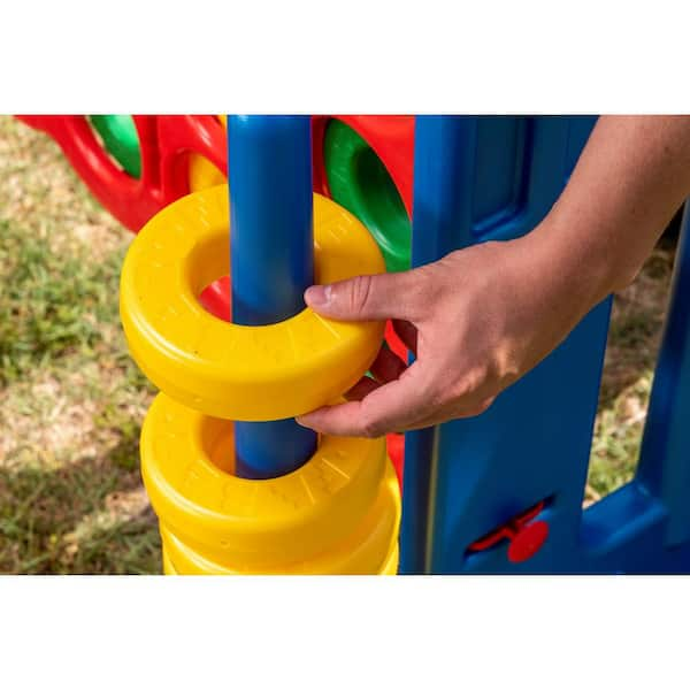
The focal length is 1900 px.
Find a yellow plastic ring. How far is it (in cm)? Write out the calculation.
Pixel: (235, 349)
Edge pixels: (122, 282), (375, 355)
Size in the image = sqrt((375 - 122)^2 + (355 - 282)^2) = 263 px
Real size ≈ 14.2 cm
Distance = focal length * real size / size in the image = 1900 * 14.2 / 263 = 102.6 cm
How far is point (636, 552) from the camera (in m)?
1.50
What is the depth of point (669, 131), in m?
0.99
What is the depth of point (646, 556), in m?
1.51
